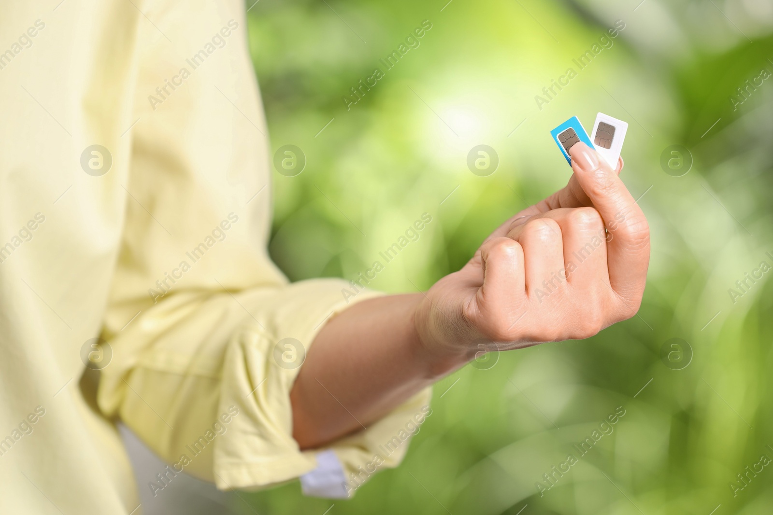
What's the grasp width for the white sim card at (609, 137)? No need to be exact.
15mm
Along whichever side is longest, how long is the white sim card at (609, 137)? No need to be exact.
24mm
Ignore everything else; how wide is the shirt cuff? No need to be exact.
115mm
